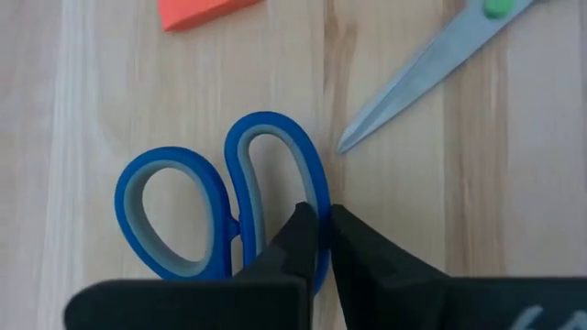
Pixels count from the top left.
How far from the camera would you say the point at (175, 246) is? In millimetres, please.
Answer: 132 mm
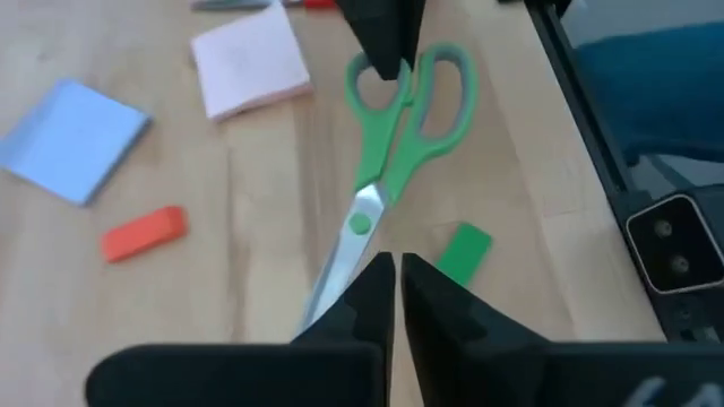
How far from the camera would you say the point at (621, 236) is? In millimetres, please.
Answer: 209 mm
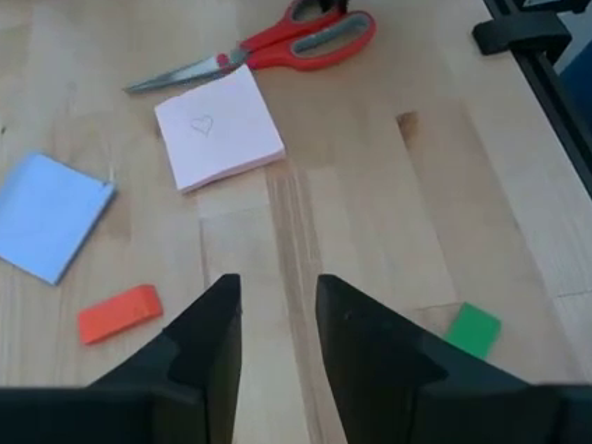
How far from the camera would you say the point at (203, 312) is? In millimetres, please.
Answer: 82 mm
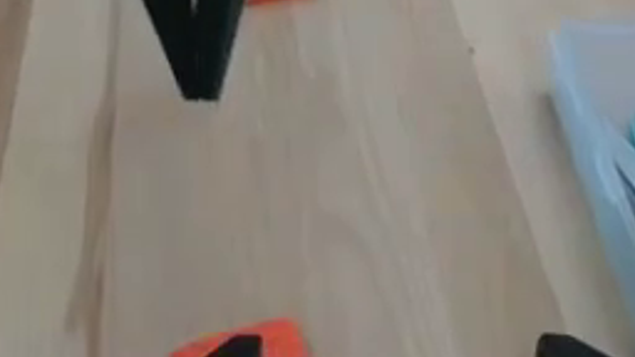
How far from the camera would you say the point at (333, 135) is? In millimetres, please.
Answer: 390 mm
